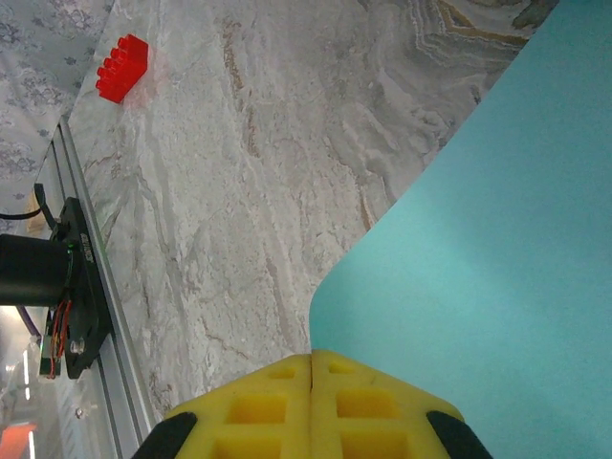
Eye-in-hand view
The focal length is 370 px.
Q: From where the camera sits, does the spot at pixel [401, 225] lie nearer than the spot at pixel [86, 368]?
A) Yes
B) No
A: A) Yes
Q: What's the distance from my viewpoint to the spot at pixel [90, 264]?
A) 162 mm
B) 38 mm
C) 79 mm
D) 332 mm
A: D) 332 mm
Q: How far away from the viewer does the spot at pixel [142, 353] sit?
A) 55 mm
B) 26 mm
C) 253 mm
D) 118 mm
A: C) 253 mm
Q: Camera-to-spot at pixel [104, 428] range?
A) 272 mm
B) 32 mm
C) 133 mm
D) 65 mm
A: A) 272 mm
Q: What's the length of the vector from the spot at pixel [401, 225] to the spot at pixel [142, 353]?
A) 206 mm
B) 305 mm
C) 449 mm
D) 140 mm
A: A) 206 mm
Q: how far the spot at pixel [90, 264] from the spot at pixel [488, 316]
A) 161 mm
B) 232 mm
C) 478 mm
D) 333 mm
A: D) 333 mm
